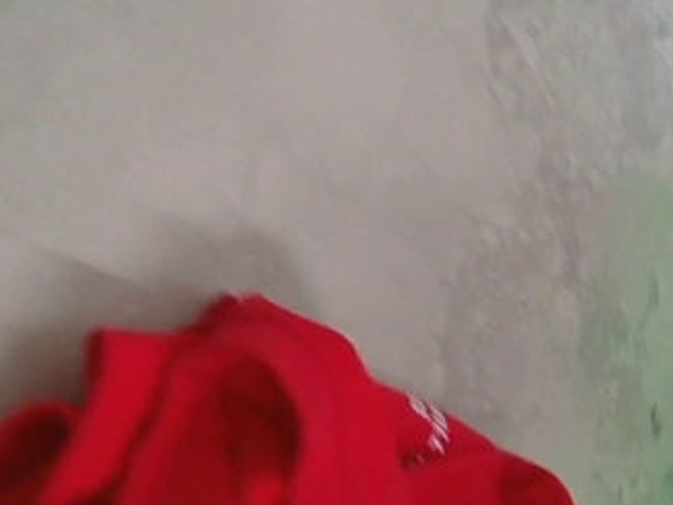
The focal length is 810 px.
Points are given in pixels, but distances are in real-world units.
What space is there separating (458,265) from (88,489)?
7.70 inches

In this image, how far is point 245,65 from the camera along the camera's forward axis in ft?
0.759

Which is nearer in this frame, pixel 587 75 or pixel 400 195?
pixel 400 195

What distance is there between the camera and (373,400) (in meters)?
0.229

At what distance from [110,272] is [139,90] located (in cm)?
4.6

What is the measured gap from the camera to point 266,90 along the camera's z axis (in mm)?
238

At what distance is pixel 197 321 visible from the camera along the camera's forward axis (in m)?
0.219

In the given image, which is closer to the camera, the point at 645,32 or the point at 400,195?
the point at 400,195

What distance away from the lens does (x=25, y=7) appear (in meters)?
0.179

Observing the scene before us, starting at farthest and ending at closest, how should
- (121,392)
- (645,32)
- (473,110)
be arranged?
1. (645,32)
2. (473,110)
3. (121,392)

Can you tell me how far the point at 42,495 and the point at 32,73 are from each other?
9.1 cm

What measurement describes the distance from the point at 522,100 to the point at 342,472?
21.6 centimetres

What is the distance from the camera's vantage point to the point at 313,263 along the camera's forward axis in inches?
10.17

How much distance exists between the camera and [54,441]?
0.575 ft

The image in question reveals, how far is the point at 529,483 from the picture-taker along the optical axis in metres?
0.329

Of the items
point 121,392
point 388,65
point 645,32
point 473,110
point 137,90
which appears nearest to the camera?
point 121,392

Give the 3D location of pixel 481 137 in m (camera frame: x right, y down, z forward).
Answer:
(0.061, -0.048, 0.338)

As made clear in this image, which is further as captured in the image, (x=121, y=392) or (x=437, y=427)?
(x=437, y=427)

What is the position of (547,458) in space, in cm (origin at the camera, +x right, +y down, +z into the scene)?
(10.9, 10.6, 41.0)

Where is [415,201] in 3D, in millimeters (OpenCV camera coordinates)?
(30, -19, 302)

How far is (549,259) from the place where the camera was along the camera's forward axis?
397mm

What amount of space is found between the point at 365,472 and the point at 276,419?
41 millimetres
